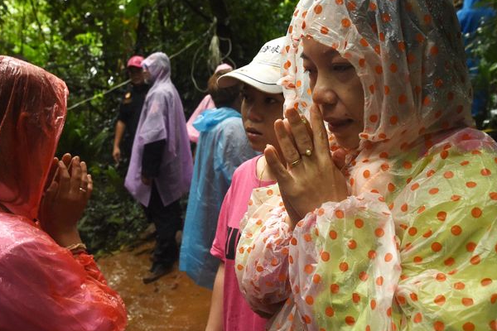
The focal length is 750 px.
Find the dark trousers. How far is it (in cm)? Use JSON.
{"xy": [165, 227], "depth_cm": 495.3}
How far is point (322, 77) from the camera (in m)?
1.875
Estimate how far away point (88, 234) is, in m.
5.974
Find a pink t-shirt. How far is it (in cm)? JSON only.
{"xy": [233, 298], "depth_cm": 239.0}
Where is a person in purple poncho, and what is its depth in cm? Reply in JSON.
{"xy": [161, 161], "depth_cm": 472.8}
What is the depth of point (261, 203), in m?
2.054
